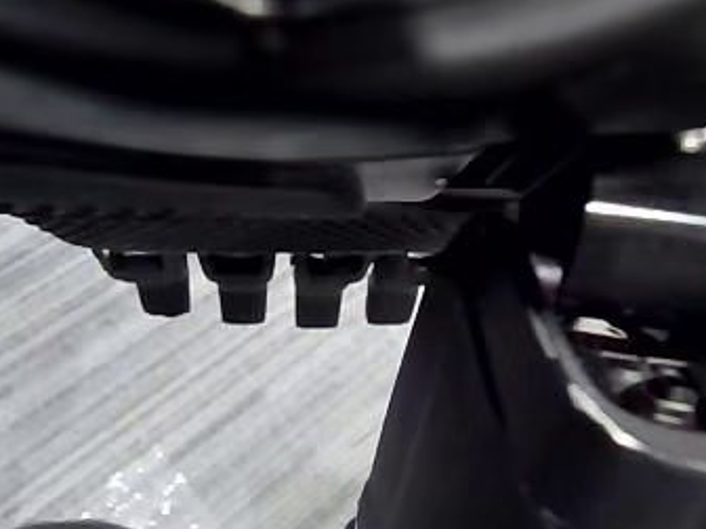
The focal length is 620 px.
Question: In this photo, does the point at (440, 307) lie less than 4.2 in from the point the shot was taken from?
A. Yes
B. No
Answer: A.

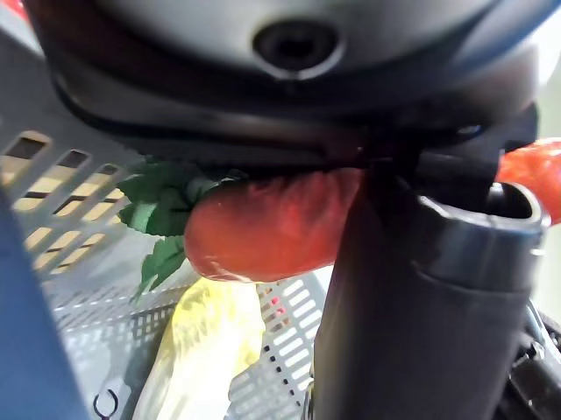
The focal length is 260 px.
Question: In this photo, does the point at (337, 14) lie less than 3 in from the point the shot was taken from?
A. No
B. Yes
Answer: B.

